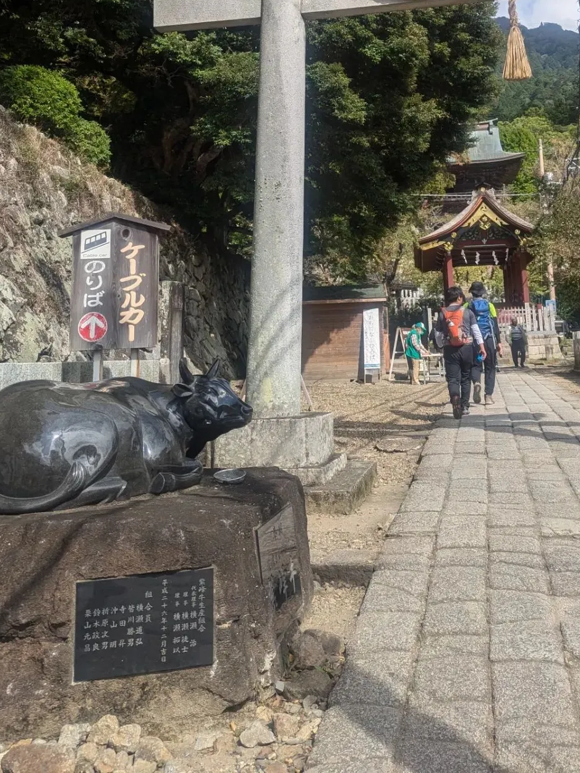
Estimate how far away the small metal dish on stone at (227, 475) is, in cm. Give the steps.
Edges: (212, 476), (245, 476)
Real size ~ 14.6 cm
Size in the image = 245 - 212 = 33 px
Focal length ~ 640 px
Distance = focal length * real size / size in the image = 640 * 14.6 / 33 = 283.2 cm
